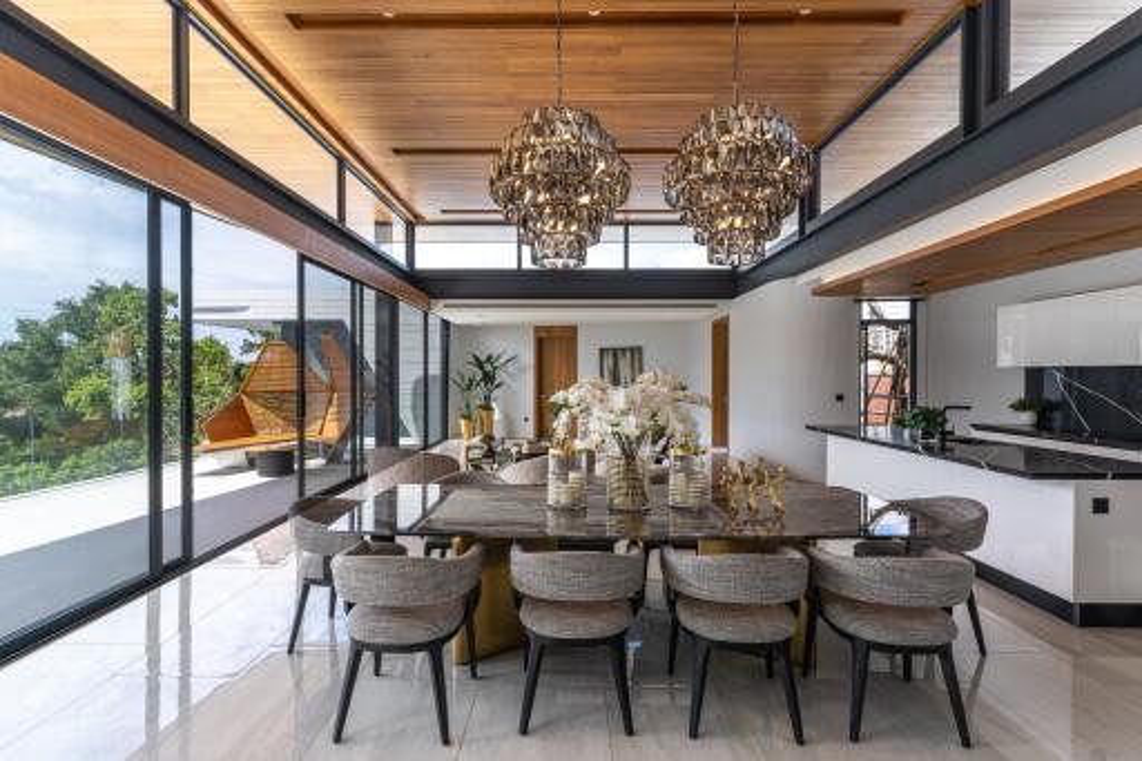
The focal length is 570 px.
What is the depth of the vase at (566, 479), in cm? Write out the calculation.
Opposite edges: (568, 451), (565, 509)
True size ≈ 28.0 cm
Apparent size = √((568 - 565)² + (509 - 451)²) = 58 px
Distance from the camera = focal length × true size / apparent size = 570 × 28.0 / 58 = 275.2 cm
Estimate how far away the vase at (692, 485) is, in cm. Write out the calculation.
Opposite edges: (689, 454), (689, 509)
True size ≈ 26.6 cm
Apparent size = 509 - 454 = 55 px
Distance from the camera = focal length × true size / apparent size = 570 × 26.6 / 55 = 275.7 cm
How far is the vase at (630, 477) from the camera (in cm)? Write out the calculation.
Opposite edges: (618, 450), (618, 512)
True size ≈ 29.5 cm
Apparent size = 512 - 450 = 62 px
Distance from the camera = focal length × true size / apparent size = 570 × 29.5 / 62 = 271.2 cm
